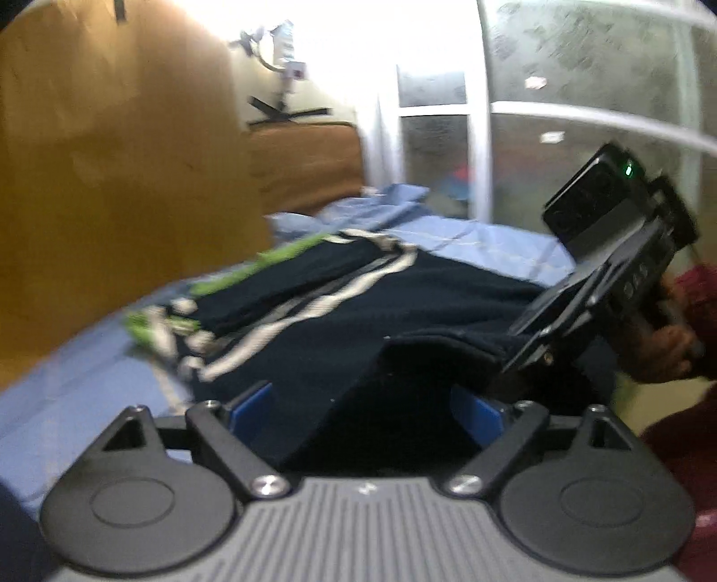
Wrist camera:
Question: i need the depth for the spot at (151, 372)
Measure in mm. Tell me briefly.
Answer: 305 mm or so.

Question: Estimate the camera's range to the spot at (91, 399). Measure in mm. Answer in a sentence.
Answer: Its depth is about 268 mm.

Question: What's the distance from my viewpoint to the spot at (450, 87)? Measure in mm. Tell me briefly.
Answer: About 632 mm.

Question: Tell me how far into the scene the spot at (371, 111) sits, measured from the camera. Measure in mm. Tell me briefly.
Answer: 738 mm from the camera.

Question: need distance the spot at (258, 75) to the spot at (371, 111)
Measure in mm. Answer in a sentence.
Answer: They're about 323 mm apart.

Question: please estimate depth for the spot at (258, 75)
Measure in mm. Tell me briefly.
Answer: About 507 mm from the camera.

